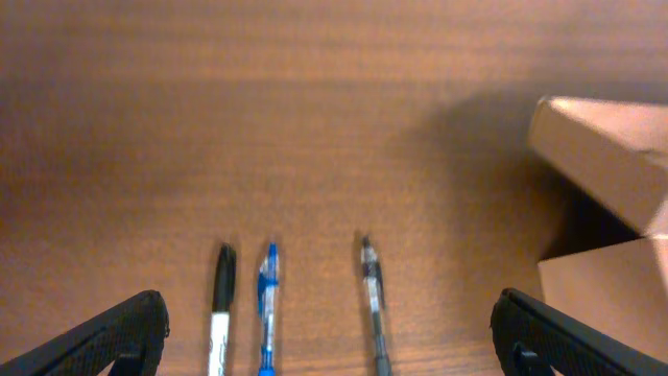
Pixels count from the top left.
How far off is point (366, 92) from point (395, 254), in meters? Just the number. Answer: 0.157
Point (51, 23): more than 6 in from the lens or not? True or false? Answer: True
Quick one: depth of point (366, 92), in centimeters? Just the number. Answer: 32.8
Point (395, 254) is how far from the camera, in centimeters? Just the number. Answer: 27.4
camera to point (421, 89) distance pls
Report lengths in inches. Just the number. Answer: 13.1
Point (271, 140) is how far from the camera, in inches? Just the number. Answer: 12.0
